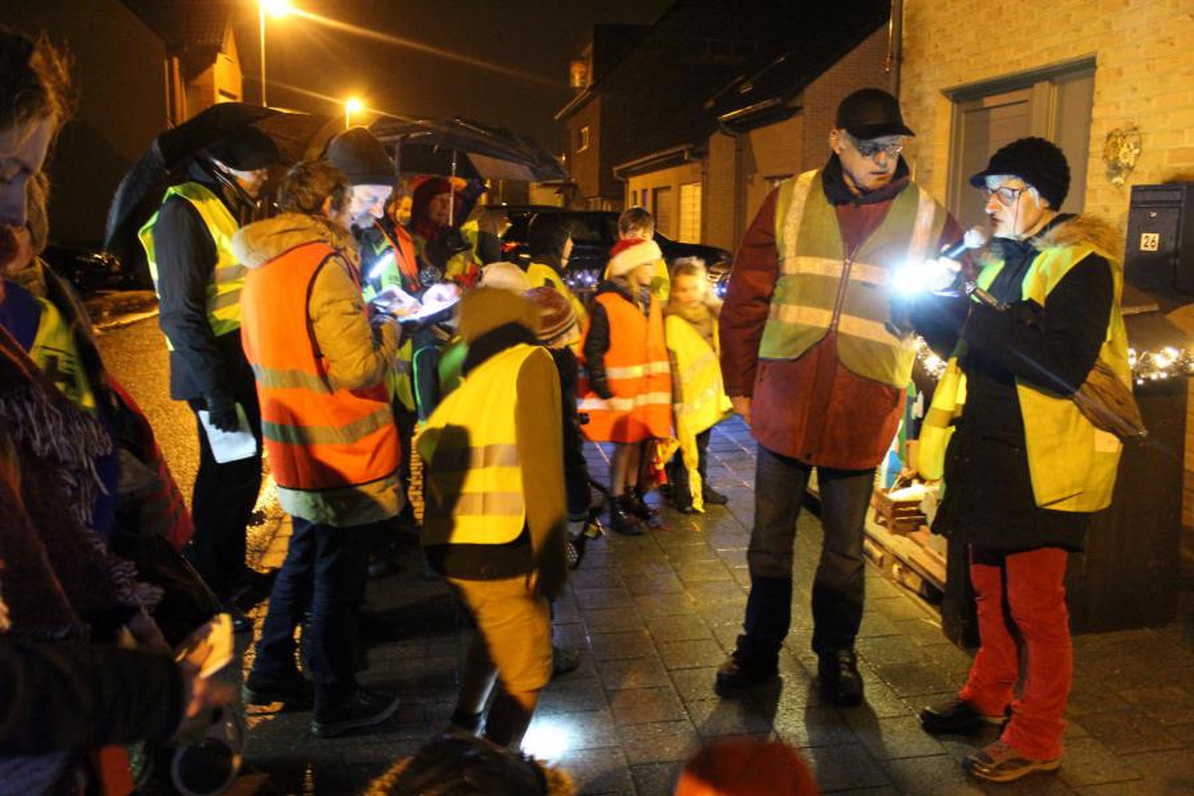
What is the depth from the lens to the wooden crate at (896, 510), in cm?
521.5
